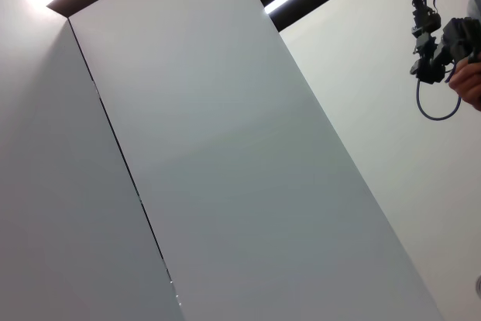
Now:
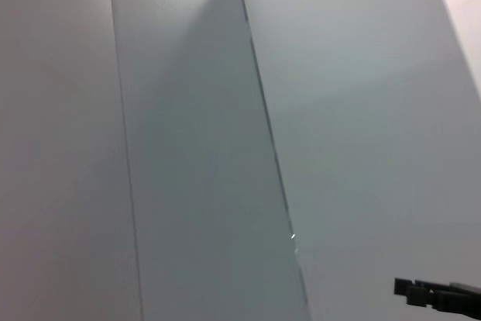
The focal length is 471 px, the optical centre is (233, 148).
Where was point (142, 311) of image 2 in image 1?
out of view
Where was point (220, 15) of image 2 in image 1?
[61, 75]
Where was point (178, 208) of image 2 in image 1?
[41, 313]
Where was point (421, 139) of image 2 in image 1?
[292, 180]
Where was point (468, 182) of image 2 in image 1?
[342, 215]
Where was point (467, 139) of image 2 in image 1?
[333, 173]
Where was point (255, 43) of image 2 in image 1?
[106, 100]
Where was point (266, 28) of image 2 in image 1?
[116, 84]
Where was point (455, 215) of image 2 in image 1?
[336, 251]
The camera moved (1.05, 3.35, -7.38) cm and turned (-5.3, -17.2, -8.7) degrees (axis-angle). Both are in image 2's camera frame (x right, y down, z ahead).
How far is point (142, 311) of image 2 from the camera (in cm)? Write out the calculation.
Same point in image 1: out of view, so can't triangulate
Depth by eye ≈ 64.0 cm
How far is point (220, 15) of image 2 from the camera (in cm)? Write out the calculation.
Same point in image 1: (61, 75)
Lens distortion: small
With the camera's turn undone = (61, 75) rotated by (5.3, 17.2, 8.7) degrees = (223, 21)
Disparity in y = 21 - 15 = 6 px, too small to triangulate
Depth by eye ≈ 111.4 cm
